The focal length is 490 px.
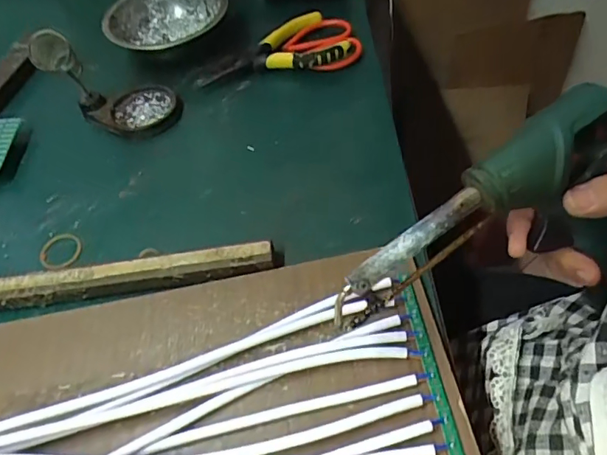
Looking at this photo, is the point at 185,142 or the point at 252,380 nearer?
the point at 252,380

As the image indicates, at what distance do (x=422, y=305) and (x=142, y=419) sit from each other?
7.22 inches

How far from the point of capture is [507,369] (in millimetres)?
334

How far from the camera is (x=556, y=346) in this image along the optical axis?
33.0 cm

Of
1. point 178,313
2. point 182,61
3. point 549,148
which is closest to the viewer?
point 549,148

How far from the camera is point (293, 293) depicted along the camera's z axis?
334 millimetres

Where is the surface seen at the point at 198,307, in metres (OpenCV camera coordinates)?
(-0.071, 0.054, 0.338)

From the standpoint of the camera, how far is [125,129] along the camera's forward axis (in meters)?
0.453

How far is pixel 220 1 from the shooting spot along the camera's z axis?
1.655 feet

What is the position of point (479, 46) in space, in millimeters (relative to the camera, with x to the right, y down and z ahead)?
(285, -294, 769)

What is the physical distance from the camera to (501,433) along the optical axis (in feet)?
1.046

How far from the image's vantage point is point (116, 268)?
1.162 feet

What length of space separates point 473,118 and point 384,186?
24.07 inches

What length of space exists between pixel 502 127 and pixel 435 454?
82.0 cm

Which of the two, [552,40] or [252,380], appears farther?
[552,40]

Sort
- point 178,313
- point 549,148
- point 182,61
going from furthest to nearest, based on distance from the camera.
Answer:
point 182,61 → point 178,313 → point 549,148

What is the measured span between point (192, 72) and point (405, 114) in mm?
483

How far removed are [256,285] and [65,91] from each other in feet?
0.967

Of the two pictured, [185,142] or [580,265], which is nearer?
[580,265]

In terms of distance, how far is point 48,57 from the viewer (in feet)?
1.208

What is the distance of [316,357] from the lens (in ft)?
0.973

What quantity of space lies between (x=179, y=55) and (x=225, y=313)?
0.964ft

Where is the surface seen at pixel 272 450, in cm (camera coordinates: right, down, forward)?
(-1.6, 12.1, 26.8)
